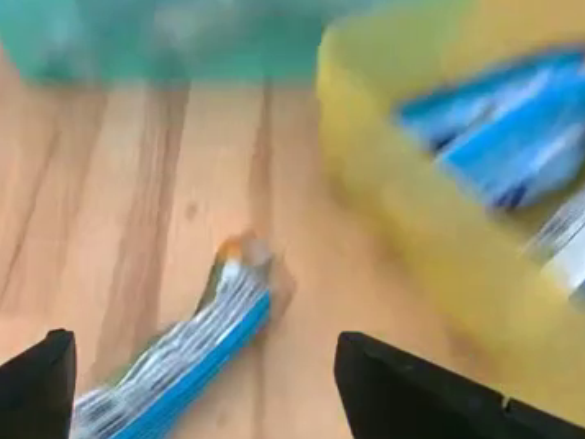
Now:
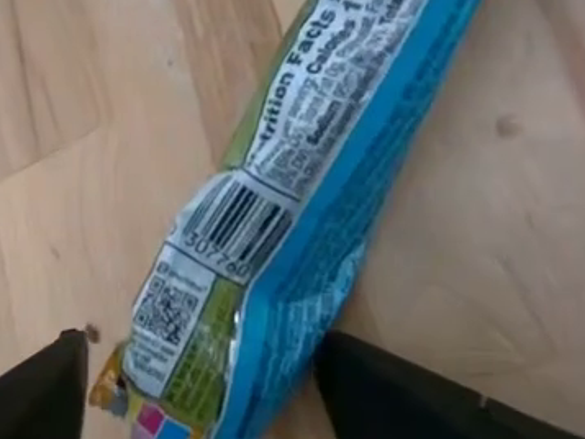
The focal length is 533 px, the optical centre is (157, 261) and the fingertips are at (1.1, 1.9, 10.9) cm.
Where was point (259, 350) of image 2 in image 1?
out of view
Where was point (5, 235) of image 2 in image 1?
out of view
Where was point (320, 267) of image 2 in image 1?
out of view
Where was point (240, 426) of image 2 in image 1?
out of view
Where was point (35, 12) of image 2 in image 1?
[38, 232]
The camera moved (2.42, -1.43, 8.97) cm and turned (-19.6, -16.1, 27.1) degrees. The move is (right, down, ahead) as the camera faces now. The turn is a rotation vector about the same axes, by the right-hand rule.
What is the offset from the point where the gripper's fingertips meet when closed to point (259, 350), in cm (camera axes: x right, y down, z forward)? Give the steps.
Match in image 1: out of view, so can't triangulate
Estimated depth ≈ 8.8 cm
Right of the camera = (x - centre x) * depth / focal length = (259 - 157) * 8.8 / 533 = 1.7 cm
Down from the camera = (y - centre y) * depth / focal length = (350 - 261) * 8.8 / 533 = 1.5 cm
From the fingertips = (right, down, depth) - fingertips = (1.7, 1.5, 8.8) - (1.1, 1.9, 10.9) = (0.6, -0.4, -2.1) cm
Between the fingers? maybe
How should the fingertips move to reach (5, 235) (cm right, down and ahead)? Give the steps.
Match in image 1: out of view, so can't triangulate
Estimated depth ≈ 14.1 cm
Right of the camera = (x - centre x) * depth / focal length = (5 - 157) * 14.1 / 533 = -4.0 cm
Down from the camera = (y - centre y) * depth / focal length = (235 - 261) * 14.1 / 533 = -0.7 cm
From the fingertips = (right, down, depth) - fingertips = (-4.0, -0.7, 14.1) - (1.1, 1.9, 10.9) = (-5.1, -2.6, 3.2) cm
Between the fingers? no
